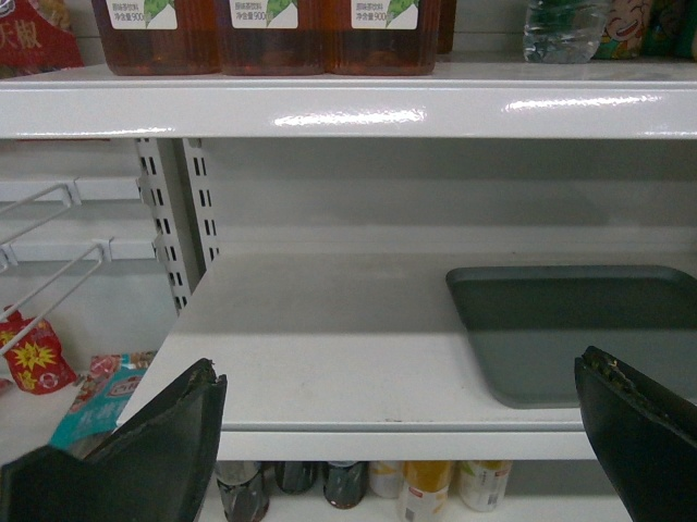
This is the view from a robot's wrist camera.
Quick check: fingertips to the white shelf board at [477, 95], along the approach axis, how far? In m, please. Answer in JSON.
=> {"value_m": 0.188}
Operator check: the white shelf board at [477, 95] left or right of TCP? Answer in JSON.
=> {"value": "right"}
